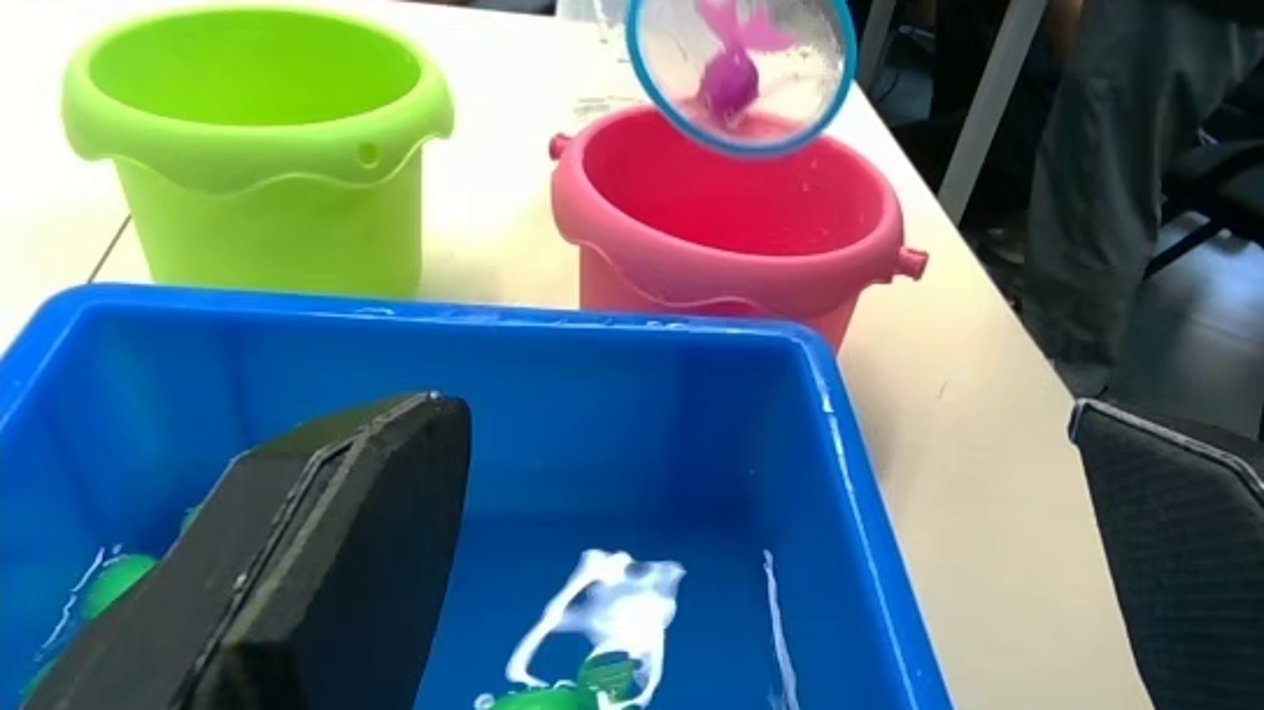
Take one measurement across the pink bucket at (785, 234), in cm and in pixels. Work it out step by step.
Physical size ≈ 11.3 cm
Endpoints: (552, 197), (924, 257)
Size in pixels = √((924 − 552)² + (257 − 197)²) = 377 px
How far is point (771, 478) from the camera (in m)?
0.245
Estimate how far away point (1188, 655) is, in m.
0.078
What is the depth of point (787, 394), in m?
0.238
